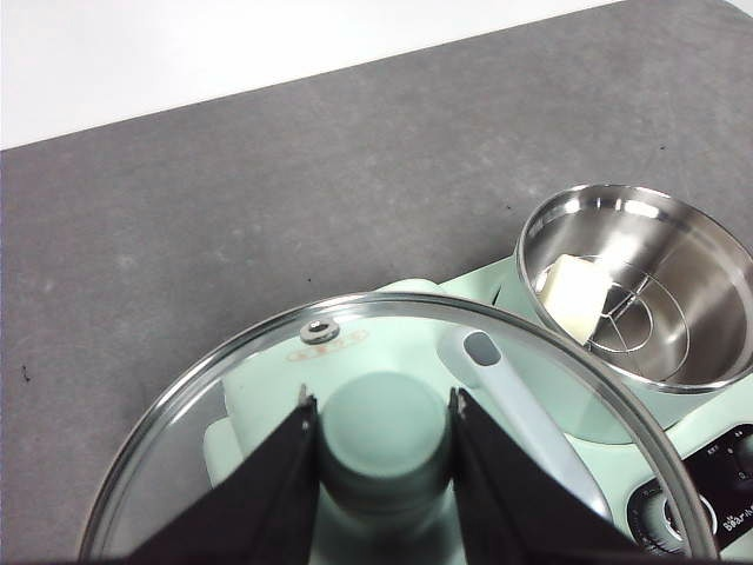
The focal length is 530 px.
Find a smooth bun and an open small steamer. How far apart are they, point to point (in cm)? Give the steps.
Smooth bun: pixel (573, 297), depth ≈ 34.6 cm
Open small steamer: pixel (706, 353), depth ≈ 36.5 cm
Difference in the image plane ≈ 10.4 cm
Depth difference = 36.5 - 34.6 = 1.9 cm
Total distance = √(difference in the image plane² + depth difference²) = √(10.4² + 1.9²) = 10.6 cm
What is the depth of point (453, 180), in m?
0.575
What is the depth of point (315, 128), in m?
0.608
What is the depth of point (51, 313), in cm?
44.6
